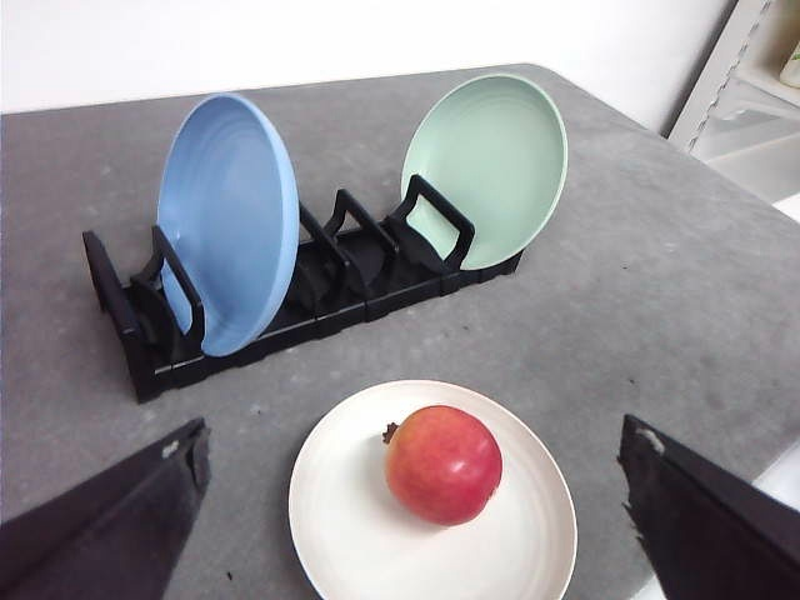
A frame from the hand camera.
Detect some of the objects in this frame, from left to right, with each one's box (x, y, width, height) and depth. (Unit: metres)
1. black dish rack: [82, 175, 439, 227]; 0.564 m
2. blue plate: [158, 94, 141, 262]; 0.473 m
3. white plate: [289, 381, 289, 219]; 0.391 m
4. red pomegranate: [384, 405, 118, 121]; 0.376 m
5. light green plate: [401, 74, 167, 196]; 0.609 m

